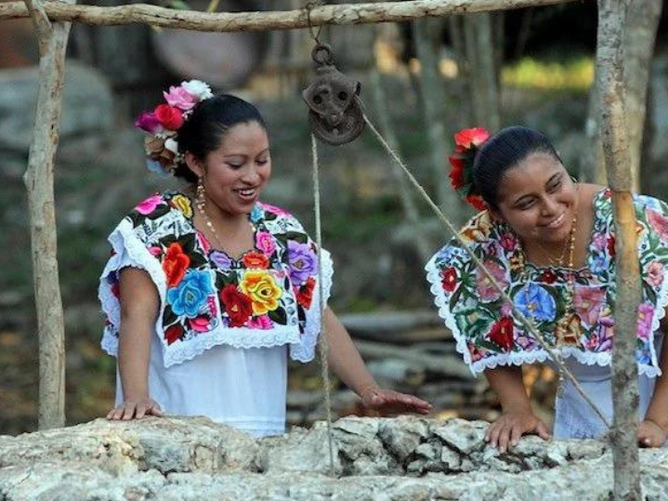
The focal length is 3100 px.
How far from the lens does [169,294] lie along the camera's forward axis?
7.76m

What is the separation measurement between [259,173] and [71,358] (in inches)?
333

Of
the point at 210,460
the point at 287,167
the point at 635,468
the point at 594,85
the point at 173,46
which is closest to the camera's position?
the point at 635,468

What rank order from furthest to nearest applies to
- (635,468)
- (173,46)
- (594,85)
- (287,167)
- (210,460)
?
(173,46)
(287,167)
(594,85)
(210,460)
(635,468)

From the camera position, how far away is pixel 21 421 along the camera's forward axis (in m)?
14.2

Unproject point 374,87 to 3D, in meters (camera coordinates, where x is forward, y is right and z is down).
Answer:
(15.67, 0.21, -0.82)

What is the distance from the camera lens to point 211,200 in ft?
26.1

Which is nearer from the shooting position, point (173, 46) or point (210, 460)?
point (210, 460)

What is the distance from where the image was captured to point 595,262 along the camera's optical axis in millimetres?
7212

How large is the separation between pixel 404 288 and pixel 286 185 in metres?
3.99

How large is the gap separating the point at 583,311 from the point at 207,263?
1031 mm

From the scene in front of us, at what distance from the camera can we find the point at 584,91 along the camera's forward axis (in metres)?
22.3

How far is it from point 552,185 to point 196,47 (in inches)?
800

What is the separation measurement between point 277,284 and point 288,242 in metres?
0.21

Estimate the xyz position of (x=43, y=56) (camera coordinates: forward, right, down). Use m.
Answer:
(7.80, -0.73, -0.49)

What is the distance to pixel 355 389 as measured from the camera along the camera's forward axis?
25.9ft

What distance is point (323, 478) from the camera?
609 centimetres

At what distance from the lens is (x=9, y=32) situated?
28055 mm

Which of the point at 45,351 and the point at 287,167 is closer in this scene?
the point at 45,351

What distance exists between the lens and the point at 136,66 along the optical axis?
2772 cm

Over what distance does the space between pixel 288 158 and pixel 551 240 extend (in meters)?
15.7

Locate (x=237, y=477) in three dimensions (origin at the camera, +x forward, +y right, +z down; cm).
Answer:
(607, -19, 44)
